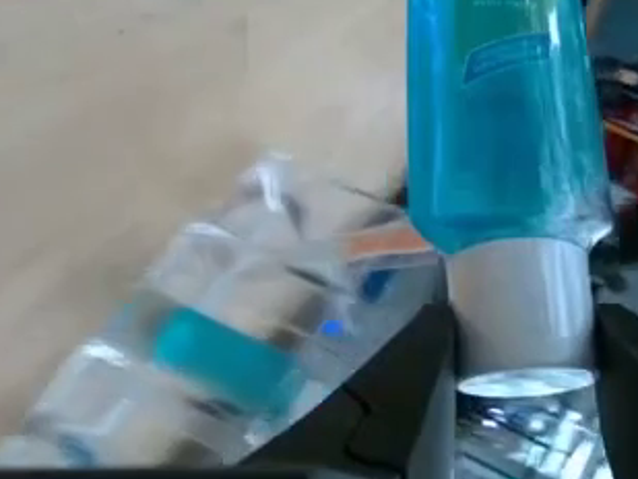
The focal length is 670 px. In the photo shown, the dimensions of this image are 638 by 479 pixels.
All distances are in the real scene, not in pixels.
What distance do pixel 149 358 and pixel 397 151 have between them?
27.8 centimetres

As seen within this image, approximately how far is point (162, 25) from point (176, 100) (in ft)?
0.109

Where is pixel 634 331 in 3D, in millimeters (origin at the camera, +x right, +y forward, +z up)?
(43, 86, -13)

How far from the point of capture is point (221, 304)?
0.386 meters

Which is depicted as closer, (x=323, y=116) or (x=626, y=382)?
(x=626, y=382)

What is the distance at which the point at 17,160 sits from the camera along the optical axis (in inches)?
8.49

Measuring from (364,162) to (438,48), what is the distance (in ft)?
1.220

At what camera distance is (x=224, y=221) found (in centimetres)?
34.2

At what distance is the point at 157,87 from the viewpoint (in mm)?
253

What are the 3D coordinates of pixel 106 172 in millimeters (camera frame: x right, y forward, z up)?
(-72, 252, 24)

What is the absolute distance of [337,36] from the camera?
1.159 feet

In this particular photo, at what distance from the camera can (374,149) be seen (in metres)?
0.490

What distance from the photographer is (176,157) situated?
0.283 meters

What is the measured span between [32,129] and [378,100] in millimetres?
271

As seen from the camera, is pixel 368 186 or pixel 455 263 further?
pixel 368 186

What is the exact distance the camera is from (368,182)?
0.514 metres

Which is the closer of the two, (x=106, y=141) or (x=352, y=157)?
(x=106, y=141)
